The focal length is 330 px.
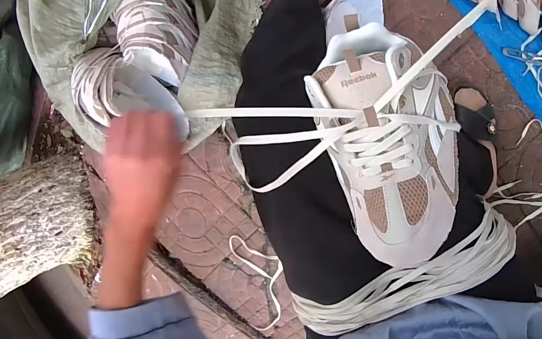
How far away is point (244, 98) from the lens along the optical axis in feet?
1.156

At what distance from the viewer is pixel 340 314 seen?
37.0 cm

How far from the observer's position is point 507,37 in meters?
0.501

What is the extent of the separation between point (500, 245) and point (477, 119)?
33.4cm

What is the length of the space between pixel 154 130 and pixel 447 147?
277 mm

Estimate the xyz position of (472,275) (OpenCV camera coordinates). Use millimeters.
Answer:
(209, 112, 287)

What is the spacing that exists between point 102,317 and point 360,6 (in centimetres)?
65.3

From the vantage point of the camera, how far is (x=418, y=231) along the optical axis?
0.263 m

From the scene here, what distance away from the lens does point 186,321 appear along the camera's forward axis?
33.0 centimetres

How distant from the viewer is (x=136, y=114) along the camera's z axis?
0.279m

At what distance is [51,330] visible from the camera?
1525 mm

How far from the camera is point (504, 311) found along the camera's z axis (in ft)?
0.865

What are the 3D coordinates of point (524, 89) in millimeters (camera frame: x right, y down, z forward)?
(509, -176, 512)

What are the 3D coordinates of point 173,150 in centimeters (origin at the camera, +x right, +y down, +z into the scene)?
(-8.8, -1.8, 28.5)

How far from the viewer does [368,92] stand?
0.291m
